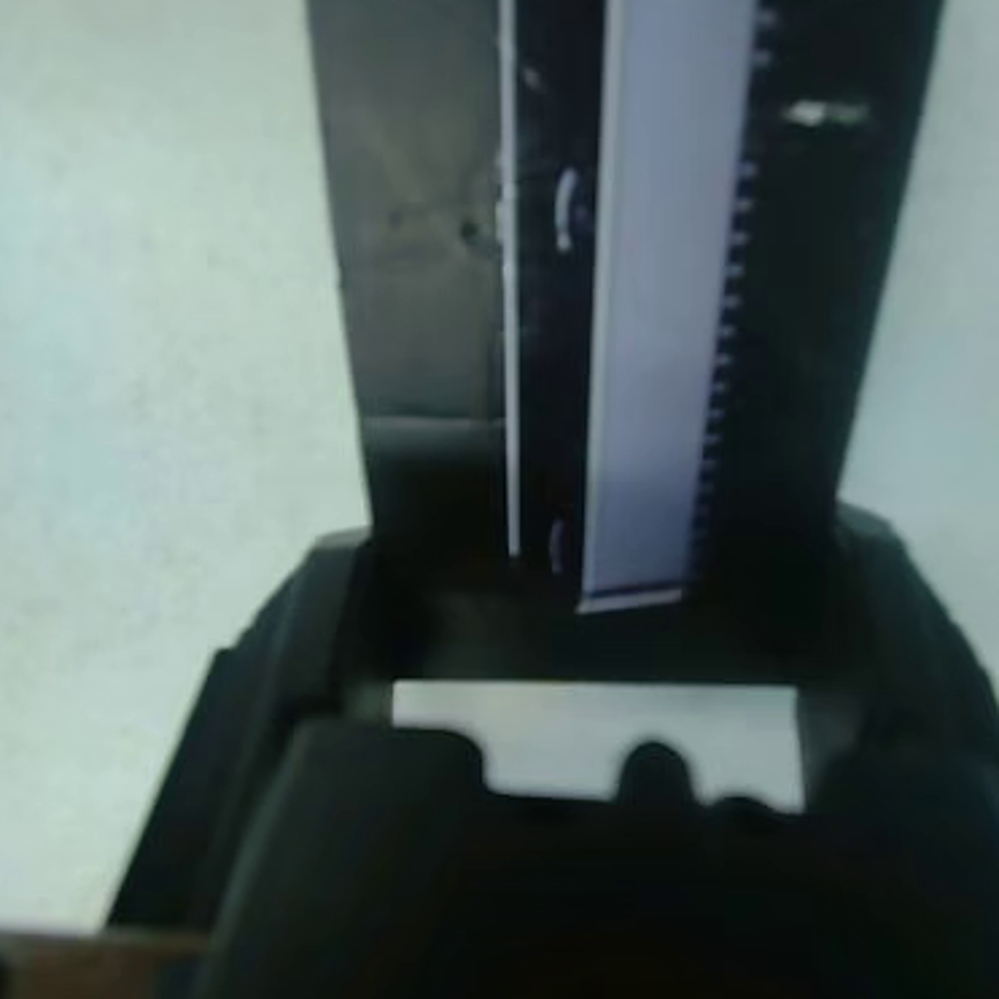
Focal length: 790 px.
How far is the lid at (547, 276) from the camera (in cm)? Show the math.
True size: about 5.5 cm
Edge pixels: (340, 276), (884, 276)
Size in pixels = 884 - 340 = 544 px
Depth = focal length * true size / size in pixels = 790 * 5.5 / 544 = 8.0 cm
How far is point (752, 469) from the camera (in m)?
0.091
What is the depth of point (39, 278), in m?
0.113
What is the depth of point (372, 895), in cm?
4.8
